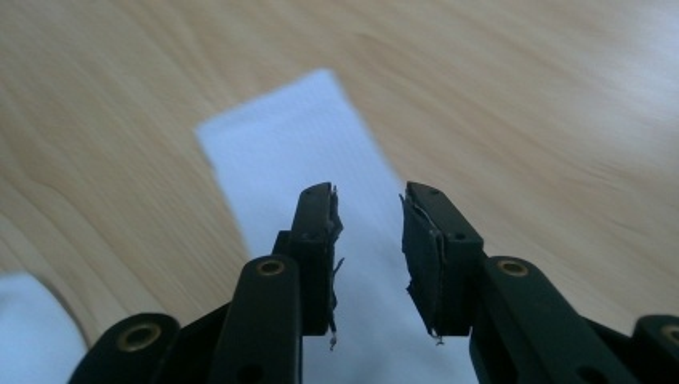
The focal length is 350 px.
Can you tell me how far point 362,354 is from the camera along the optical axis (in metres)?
0.132

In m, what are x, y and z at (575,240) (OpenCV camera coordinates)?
(0.098, 0.020, 0.143)

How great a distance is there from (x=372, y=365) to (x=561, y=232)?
0.095 meters

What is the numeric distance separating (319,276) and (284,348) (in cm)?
2.5

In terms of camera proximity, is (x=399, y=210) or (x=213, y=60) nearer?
(x=399, y=210)

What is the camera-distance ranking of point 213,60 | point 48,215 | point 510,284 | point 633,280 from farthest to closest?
point 213,60
point 48,215
point 633,280
point 510,284

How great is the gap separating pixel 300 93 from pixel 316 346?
0.117 metres

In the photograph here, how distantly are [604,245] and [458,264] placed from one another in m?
0.109

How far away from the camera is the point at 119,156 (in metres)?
0.168

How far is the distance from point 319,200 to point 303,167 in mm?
71

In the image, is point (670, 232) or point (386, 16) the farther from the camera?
point (386, 16)

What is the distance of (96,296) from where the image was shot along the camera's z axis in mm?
145

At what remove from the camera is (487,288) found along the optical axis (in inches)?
2.65

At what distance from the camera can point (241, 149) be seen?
166mm

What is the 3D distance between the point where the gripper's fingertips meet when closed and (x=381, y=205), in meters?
0.041

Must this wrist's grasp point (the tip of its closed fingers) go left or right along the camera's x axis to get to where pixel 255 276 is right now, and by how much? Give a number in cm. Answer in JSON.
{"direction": "left", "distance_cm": 2.5}

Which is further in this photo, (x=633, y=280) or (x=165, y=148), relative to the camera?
(x=165, y=148)

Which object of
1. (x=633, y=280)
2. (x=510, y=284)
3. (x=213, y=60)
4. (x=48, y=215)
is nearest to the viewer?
(x=510, y=284)

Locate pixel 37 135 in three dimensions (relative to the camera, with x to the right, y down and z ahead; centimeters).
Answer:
(-15.3, -2.9, 17.5)

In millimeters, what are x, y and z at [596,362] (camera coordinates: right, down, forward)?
(35, 23, 47)

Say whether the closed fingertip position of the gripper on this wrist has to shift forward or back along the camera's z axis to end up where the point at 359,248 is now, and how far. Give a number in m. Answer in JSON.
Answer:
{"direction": "forward", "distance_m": 0.033}

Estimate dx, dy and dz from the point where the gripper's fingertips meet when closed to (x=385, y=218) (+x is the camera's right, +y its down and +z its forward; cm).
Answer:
(1.1, 0.5, 3.8)

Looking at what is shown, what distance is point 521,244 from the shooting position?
0.144 metres

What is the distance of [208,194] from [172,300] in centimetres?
4.7

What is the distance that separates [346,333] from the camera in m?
0.135

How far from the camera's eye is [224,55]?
0.186 meters

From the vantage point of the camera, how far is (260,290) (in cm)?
6.3
